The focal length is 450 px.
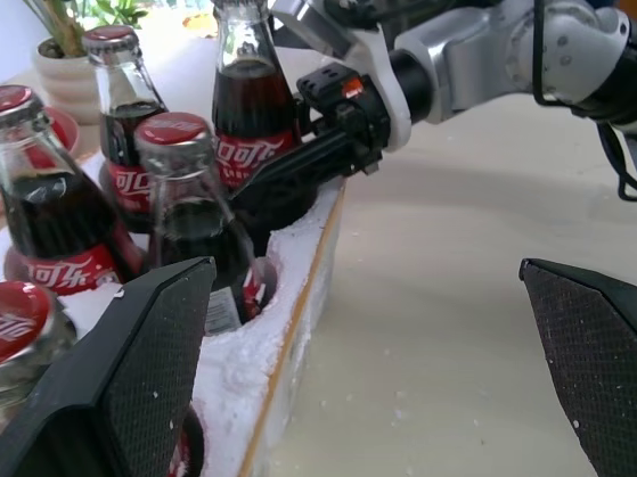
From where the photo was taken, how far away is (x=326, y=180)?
0.862 feet

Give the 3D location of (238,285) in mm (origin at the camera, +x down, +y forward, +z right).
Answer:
(22, 215, -38)

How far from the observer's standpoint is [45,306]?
0.410 feet

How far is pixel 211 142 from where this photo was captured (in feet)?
0.596

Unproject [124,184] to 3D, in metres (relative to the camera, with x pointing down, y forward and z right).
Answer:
(-0.033, 0.281, -0.120)

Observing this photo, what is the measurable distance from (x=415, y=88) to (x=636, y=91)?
13.2 cm

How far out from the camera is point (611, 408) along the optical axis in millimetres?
70

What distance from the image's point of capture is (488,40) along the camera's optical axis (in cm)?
26.0

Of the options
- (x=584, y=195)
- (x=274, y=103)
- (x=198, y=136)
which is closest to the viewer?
(x=198, y=136)

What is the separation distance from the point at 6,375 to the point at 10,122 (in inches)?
4.63

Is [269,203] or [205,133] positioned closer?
[205,133]

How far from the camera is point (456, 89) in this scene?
10.82 inches

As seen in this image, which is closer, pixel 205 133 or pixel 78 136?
pixel 205 133

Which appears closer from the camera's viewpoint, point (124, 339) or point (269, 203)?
point (124, 339)

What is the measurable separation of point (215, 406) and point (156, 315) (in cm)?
13.0

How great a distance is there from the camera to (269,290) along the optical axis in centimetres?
24.4

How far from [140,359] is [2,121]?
16.8cm

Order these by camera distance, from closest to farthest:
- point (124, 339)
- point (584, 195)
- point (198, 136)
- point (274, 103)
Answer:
point (124, 339) < point (198, 136) < point (274, 103) < point (584, 195)

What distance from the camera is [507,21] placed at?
0.256m

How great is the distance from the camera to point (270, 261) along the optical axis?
25.2 centimetres

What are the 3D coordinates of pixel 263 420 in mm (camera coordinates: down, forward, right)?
(78, 191, -23)

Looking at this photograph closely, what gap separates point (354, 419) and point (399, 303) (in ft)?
0.316

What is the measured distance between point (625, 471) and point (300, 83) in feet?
0.816
